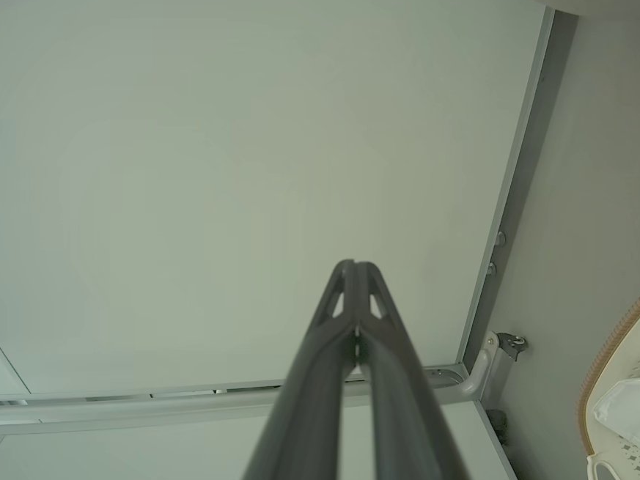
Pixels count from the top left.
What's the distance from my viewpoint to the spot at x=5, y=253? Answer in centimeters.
~75.8 cm.
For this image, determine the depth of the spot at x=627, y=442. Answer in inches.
~16.3 in.
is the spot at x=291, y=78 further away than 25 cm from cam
Yes.
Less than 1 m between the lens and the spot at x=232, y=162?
Yes.
